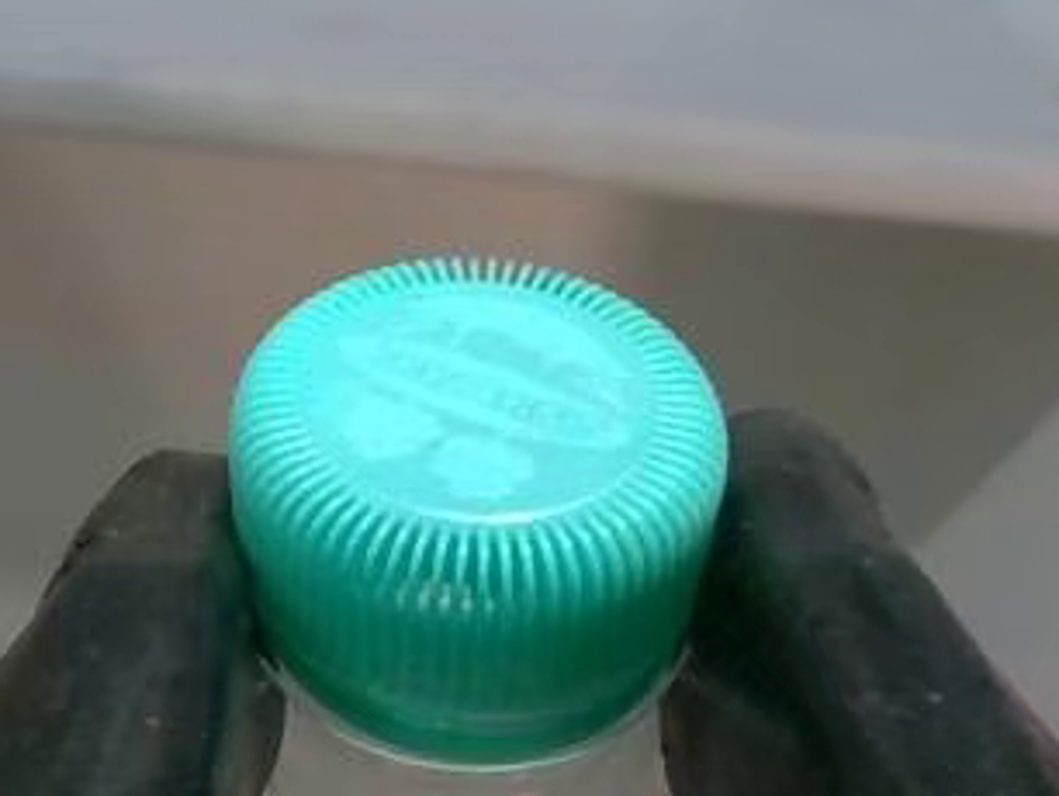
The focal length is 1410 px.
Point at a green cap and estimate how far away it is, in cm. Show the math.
Position in the image: (479, 451)
Opposite edges: (237, 512), (714, 512)
Span in the image = 714 - 237 = 477 px
Actual span ≈ 2.8 cm
Depth = focal length × actual span / span in the image = 1410 × 2.8 / 477 = 8.3 cm
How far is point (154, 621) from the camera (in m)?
0.073
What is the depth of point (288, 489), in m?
0.081
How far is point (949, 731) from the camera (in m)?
0.064
